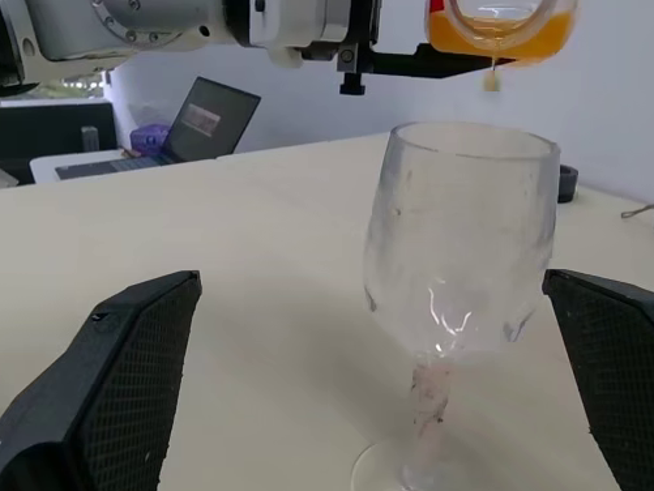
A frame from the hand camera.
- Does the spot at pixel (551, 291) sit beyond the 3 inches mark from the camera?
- yes
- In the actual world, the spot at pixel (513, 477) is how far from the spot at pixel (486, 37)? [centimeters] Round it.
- approximately 21 centimeters
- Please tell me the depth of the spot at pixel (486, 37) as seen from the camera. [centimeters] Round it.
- approximately 19 centimeters
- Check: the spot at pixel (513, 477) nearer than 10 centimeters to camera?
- no
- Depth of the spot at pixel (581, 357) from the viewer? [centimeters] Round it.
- approximately 9 centimeters
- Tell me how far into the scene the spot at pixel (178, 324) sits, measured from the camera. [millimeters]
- approximately 91 millimeters
